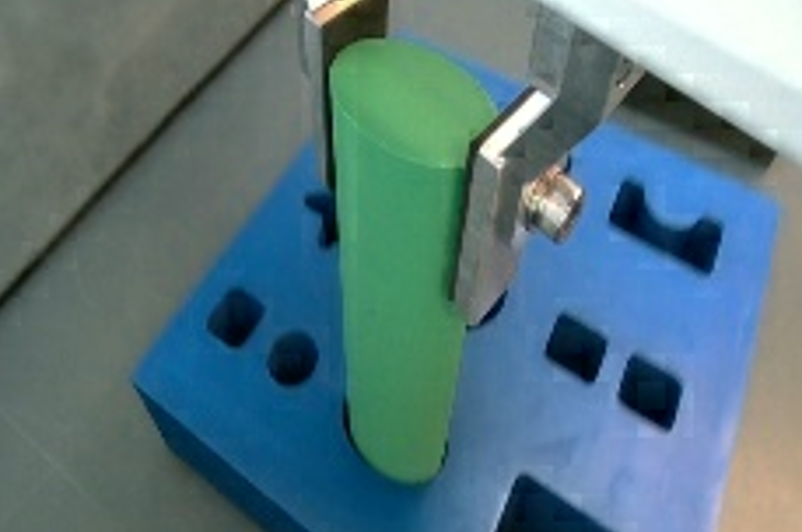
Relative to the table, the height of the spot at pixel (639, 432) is 4.9 cm.
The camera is 24.9 cm above the table.
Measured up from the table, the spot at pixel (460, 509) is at 4.9 cm.
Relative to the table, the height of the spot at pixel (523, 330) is 4.9 cm.
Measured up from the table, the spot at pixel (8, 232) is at 1.8 cm.
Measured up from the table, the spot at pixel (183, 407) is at 5.0 cm.
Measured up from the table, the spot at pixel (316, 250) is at 5.0 cm.
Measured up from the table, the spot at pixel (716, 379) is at 4.9 cm.
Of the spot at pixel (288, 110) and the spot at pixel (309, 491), the spot at pixel (309, 491) is higher.
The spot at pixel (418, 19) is 0.0 cm above the table.
